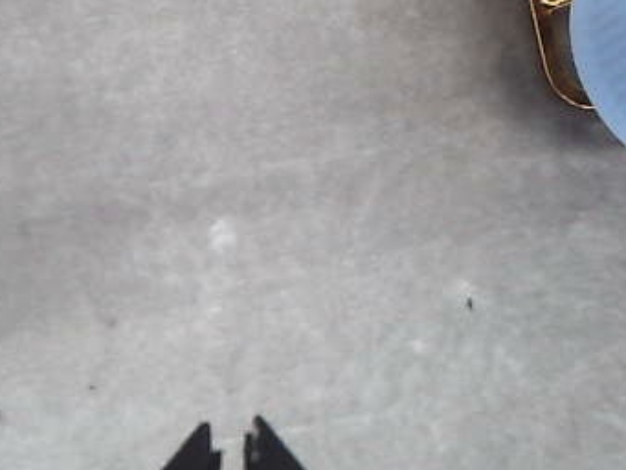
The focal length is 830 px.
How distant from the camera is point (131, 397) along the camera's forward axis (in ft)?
0.812

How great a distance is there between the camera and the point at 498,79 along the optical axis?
277 mm

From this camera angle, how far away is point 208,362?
0.828ft

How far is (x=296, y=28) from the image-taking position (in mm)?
268

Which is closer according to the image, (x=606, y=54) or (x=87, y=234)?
(x=606, y=54)

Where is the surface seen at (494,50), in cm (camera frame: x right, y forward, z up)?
(5.8, 27.7, 5.9)

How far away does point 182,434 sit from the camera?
9.79 inches

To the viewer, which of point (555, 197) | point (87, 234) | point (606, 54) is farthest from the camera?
point (555, 197)

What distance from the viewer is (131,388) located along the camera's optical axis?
24.8 cm

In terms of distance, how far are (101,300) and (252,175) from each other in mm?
61

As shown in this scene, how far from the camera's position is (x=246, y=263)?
258 millimetres

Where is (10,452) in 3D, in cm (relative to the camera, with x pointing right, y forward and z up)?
(-9.0, 24.0, -6.5)

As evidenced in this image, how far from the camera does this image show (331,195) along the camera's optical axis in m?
0.264

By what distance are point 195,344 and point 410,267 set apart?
0.071 meters

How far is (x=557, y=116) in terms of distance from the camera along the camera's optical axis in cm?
27.8

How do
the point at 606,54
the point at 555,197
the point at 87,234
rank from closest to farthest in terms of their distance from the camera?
the point at 606,54
the point at 87,234
the point at 555,197

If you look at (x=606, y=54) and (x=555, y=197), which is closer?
(x=606, y=54)

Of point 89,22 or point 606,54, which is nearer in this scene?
point 606,54

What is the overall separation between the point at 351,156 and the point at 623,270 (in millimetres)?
94

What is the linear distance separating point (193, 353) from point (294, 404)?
0.035 metres

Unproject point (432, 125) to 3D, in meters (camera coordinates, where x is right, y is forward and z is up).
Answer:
(0.038, 0.272, 0.035)

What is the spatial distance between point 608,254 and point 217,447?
0.193m

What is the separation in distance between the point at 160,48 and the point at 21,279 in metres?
0.084
